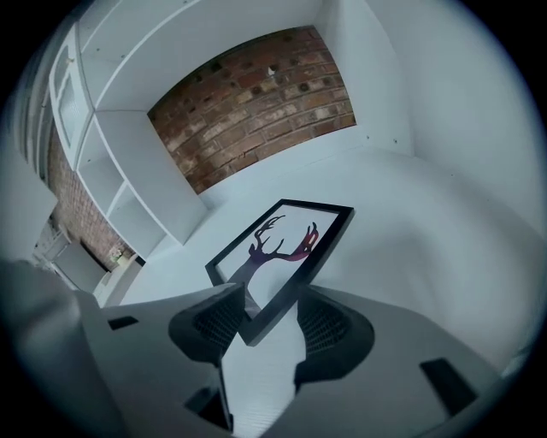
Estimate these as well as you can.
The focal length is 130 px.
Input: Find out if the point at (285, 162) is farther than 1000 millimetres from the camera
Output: No
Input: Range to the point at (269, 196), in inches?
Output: Approximately 14 inches
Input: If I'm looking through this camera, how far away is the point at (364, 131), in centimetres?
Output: Approximately 34 centimetres
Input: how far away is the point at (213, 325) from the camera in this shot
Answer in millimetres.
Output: Approximately 65 millimetres
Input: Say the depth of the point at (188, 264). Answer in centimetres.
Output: Approximately 26 centimetres
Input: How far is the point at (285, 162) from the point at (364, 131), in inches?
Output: Approximately 12 inches
